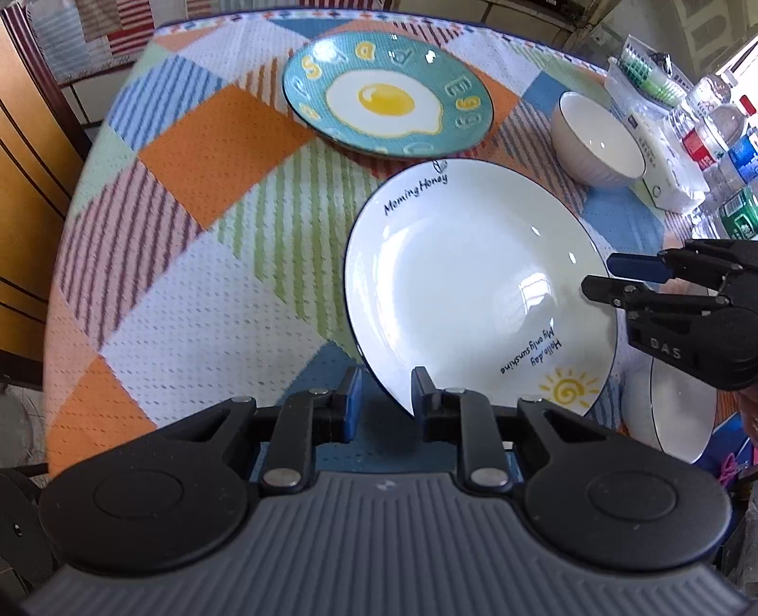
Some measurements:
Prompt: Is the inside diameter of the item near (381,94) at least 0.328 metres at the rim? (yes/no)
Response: No.

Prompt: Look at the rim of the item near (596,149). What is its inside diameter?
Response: 0.111 metres.

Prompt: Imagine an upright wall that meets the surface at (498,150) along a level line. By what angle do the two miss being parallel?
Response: 90 degrees.

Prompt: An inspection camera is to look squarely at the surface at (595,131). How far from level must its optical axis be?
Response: 48 degrees.

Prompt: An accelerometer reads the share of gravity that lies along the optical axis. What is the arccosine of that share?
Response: 20 degrees.

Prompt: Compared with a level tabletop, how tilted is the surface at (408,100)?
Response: 0 degrees.

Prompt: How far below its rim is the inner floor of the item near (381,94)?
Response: 0.024 metres.

